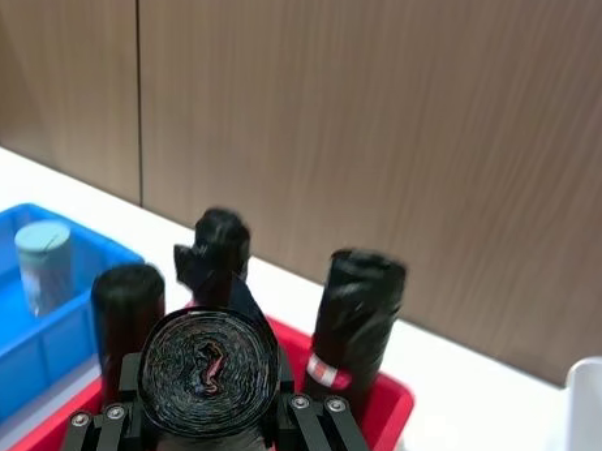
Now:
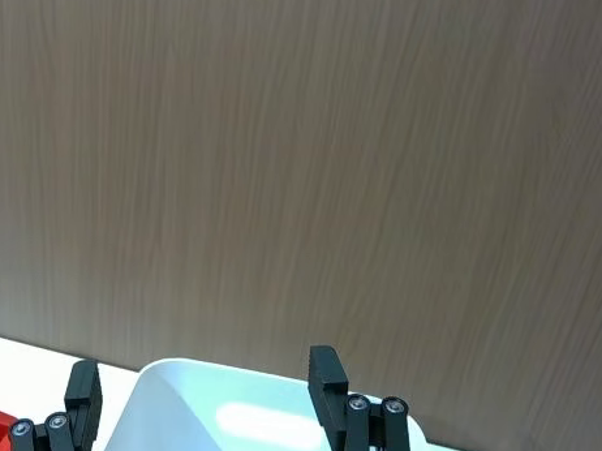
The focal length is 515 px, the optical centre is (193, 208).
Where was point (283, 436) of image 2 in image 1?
out of view
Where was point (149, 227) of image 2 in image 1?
[552, 200]
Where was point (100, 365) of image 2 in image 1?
[436, 340]
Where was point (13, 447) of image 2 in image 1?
on the gripper
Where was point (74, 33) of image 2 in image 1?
out of view
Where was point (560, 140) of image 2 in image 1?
out of view
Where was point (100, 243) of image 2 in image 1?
[476, 210]
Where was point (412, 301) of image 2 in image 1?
out of view
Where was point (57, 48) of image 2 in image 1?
out of view
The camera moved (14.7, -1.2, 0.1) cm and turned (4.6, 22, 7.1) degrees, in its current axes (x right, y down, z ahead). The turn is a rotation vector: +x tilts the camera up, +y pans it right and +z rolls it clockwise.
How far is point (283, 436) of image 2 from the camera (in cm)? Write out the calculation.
In image 1: out of view, so can't triangulate
Estimated depth ≈ 37.2 cm
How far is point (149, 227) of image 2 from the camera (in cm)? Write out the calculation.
In image 1: (552, 200)
Lens distortion: small
Corrected for the turn = (552, 200) rotated by (-4.6, -22, -7.1) degrees = (310, 214)
Disparity in x = 310 − 149 = 161 px
Pixels from centre = 310 − 193 = 117 px
Depth = (focal length × move right − pixels from centre × move ahead) / disparity = (515 × 14.7 − 117 × 0.1) / 161 = (7570.5 − 11.7) / 161 = 7558.8 / 161 = 46.9 cm
